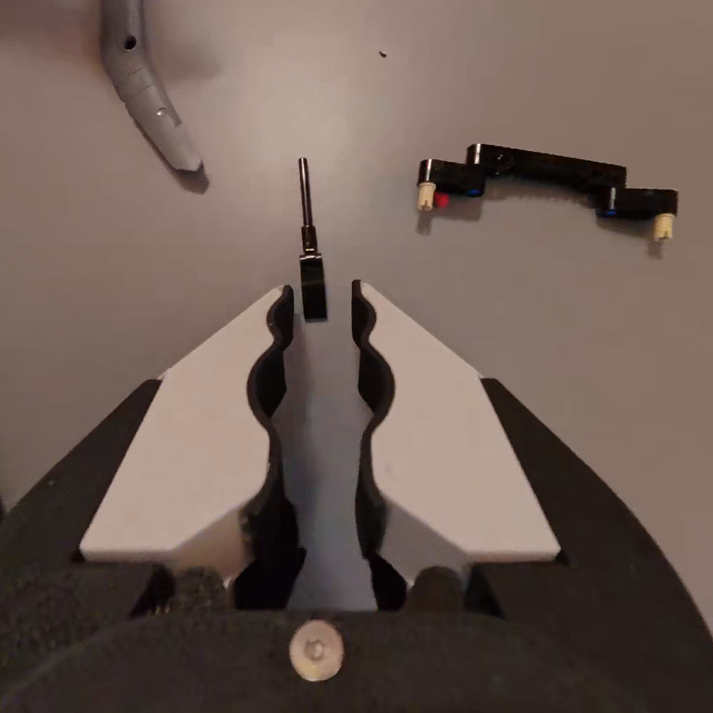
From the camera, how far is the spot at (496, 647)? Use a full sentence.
The distance from the camera to the spot at (496, 647) is 5.3 centimetres.
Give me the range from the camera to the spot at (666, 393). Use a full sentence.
The range from the camera to the spot at (666, 393) is 16.2 centimetres.
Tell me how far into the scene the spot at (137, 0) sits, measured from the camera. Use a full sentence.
The range from the camera to the spot at (137, 0) is 16.2 centimetres.
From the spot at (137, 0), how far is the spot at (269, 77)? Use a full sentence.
Measured in 3D, the distance from the spot at (137, 0) to the spot at (269, 77) is 5.9 centimetres.
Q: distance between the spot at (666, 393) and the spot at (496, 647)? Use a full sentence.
The direct distance between the spot at (666, 393) and the spot at (496, 647) works out to 14.0 centimetres.
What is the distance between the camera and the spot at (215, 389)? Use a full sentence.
The distance between the lens and the spot at (215, 389) is 8.9 centimetres.
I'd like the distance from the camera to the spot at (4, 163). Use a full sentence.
In this image, the depth of the spot at (4, 163) is roughly 15.9 centimetres.
